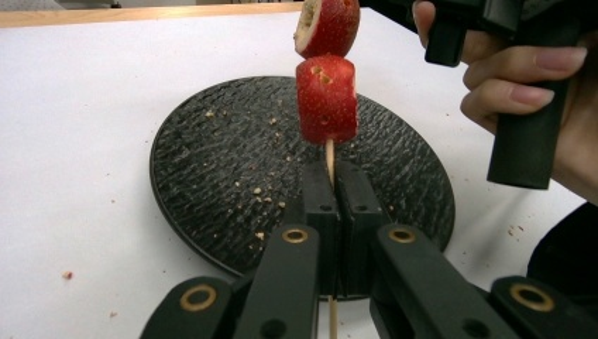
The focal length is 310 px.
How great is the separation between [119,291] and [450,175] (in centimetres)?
25.7

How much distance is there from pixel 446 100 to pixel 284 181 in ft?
0.861

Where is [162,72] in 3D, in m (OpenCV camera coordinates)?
(-0.131, -0.093, 0.294)

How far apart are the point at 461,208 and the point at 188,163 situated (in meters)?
0.208

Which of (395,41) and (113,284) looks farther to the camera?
(395,41)

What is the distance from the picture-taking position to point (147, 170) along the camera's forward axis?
20.7 centimetres

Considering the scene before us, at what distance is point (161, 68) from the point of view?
0.298 meters

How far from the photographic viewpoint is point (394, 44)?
0.473m

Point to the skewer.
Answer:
[327, 157]

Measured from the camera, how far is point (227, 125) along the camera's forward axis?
0.780ft

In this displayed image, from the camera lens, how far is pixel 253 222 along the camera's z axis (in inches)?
7.06

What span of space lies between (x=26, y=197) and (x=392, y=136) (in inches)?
10.16

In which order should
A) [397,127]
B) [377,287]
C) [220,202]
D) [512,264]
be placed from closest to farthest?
[377,287]
[220,202]
[512,264]
[397,127]

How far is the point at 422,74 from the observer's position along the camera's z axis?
1.355 ft

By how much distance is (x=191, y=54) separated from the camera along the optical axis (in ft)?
1.076

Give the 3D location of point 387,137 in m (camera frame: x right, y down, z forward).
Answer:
(0.075, -0.027, 0.261)

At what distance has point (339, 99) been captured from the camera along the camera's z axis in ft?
0.305

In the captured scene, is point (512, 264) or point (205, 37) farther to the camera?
point (205, 37)
